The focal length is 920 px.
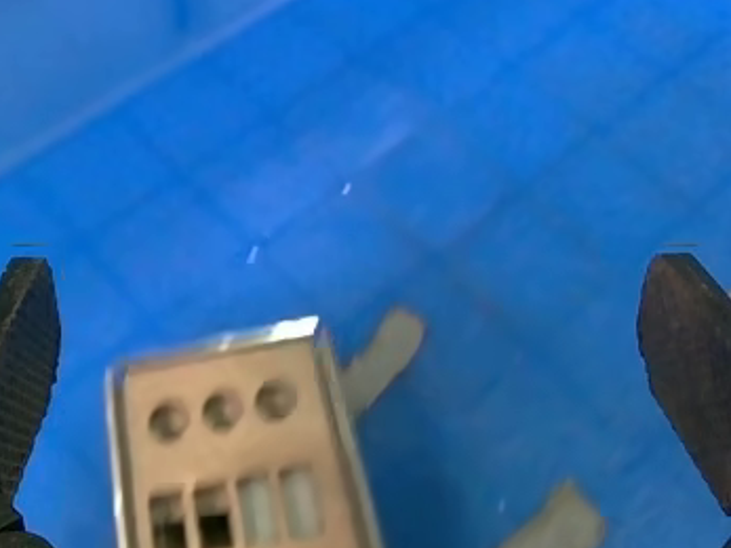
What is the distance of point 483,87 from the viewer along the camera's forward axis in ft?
0.955

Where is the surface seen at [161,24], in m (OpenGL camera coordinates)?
(-0.065, 0.079, -0.281)

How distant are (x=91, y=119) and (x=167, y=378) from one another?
11.7 centimetres

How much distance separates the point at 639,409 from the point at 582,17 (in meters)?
0.144

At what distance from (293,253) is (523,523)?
9.2 centimetres

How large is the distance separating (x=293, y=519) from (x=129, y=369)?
50 millimetres

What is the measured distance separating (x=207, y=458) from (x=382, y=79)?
5.86 inches

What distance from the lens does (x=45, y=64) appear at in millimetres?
259

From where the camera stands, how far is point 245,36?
0.999 feet

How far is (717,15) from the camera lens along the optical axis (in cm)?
31.0

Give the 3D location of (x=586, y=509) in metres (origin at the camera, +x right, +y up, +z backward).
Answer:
(0.049, -0.052, -0.214)

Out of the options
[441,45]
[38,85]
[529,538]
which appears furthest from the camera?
[441,45]

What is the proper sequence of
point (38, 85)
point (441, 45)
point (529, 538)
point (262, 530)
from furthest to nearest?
point (441, 45)
point (38, 85)
point (529, 538)
point (262, 530)

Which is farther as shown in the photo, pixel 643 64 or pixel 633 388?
pixel 643 64

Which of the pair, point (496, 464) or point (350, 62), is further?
point (350, 62)

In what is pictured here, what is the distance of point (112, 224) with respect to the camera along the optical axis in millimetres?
259

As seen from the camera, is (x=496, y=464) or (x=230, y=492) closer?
(x=230, y=492)

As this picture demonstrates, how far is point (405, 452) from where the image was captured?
221 millimetres

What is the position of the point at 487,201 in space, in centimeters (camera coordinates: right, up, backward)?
(3.4, 2.1, -26.5)

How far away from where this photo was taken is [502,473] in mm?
218

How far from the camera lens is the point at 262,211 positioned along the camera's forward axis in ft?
0.859

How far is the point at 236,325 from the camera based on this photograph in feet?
0.790

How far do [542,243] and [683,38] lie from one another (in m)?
0.099
